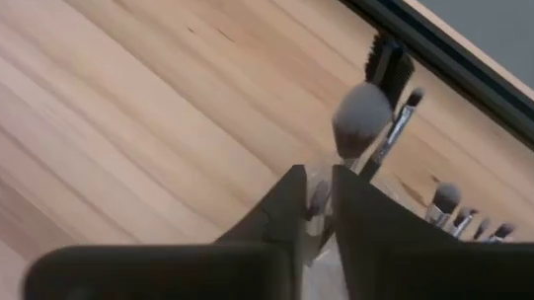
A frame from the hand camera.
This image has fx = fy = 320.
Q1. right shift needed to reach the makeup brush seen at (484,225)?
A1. Yes

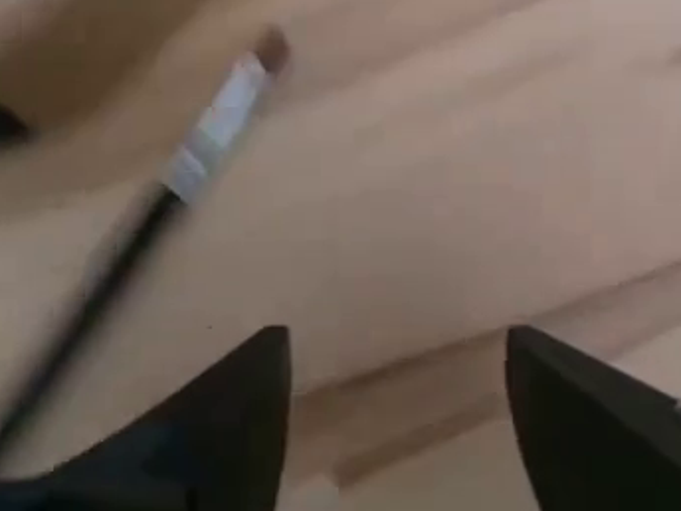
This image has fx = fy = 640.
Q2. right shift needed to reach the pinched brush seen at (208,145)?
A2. No

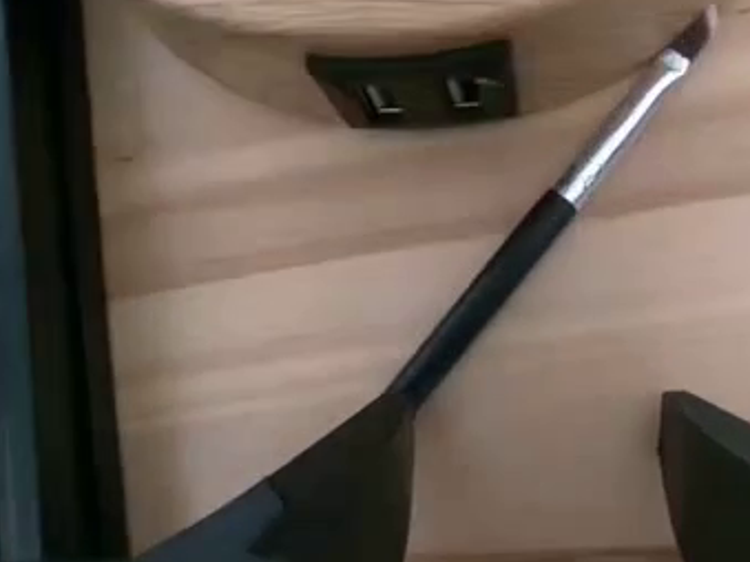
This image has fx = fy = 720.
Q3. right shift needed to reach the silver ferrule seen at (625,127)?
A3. Yes

